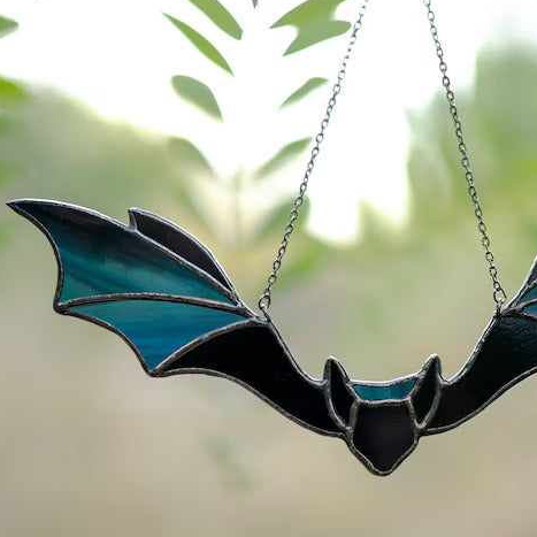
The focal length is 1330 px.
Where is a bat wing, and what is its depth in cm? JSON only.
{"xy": [170, 305], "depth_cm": 45.4}
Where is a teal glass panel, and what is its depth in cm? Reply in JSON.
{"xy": [116, 259], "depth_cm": 44.9}
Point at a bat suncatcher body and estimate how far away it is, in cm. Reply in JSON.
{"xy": [423, 401], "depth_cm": 45.6}
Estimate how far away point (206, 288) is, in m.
0.454
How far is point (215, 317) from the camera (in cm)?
45.3
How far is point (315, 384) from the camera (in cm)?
45.1
